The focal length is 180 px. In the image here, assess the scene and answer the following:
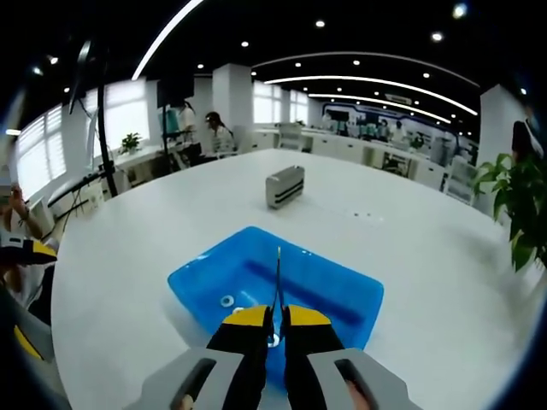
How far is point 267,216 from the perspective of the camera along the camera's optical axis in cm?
34.5

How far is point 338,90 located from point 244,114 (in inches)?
136.01

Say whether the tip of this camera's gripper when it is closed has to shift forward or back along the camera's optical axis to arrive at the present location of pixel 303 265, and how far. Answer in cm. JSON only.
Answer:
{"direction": "forward", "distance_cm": 5.8}

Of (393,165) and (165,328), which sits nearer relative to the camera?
(165,328)

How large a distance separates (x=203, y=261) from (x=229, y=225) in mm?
149

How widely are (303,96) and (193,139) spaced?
514.2 cm

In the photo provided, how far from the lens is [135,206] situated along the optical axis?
384mm

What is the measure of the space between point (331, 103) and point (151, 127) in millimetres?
5654

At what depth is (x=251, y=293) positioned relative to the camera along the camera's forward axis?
19.1cm

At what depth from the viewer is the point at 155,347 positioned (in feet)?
0.38

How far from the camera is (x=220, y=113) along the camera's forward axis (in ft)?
11.47

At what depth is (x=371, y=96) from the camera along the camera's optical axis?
13.507 feet

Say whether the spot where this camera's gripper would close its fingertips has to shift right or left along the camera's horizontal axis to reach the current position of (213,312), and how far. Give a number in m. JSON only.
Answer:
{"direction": "left", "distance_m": 0.070}

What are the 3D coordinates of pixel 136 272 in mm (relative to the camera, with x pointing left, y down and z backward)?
(205, 79, -200)

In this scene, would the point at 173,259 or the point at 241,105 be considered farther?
the point at 241,105

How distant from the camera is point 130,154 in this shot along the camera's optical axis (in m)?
1.84

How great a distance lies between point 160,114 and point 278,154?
4.664ft

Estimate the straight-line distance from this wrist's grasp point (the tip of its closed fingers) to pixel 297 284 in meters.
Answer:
0.07

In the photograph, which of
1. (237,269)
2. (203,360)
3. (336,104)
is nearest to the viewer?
(203,360)

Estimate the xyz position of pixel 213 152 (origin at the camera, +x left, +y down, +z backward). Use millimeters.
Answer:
(777, -823, -2048)

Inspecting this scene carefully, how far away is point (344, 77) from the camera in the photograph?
10.631 ft

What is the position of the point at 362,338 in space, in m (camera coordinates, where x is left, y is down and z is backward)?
(-0.062, 0.086, -0.097)

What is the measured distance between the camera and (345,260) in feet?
0.79

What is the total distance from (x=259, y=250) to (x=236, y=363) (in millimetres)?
170

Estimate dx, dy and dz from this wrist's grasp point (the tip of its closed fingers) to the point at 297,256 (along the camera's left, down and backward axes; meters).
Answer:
(-0.018, -0.022, -0.060)

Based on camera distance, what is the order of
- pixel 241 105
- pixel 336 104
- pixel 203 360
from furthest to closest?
pixel 336 104, pixel 241 105, pixel 203 360

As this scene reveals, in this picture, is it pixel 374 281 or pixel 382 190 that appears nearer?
pixel 374 281
